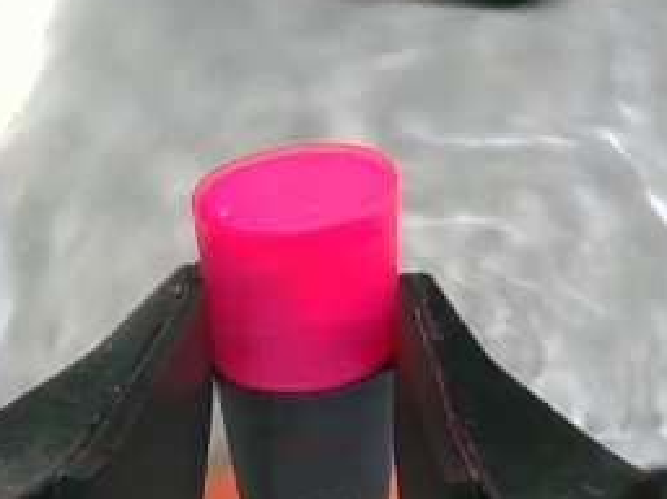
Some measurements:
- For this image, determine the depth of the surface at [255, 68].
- In camera coordinates, the surface at [255, 68] has a depth of 0.372 metres.
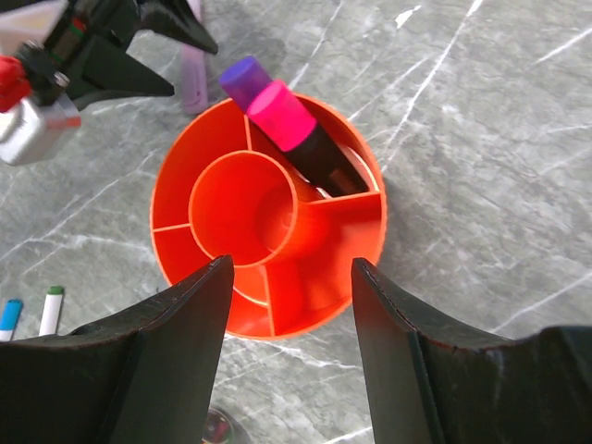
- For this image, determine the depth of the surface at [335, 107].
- In camera coordinates, the surface at [335, 107] has a depth of 0.307 metres.
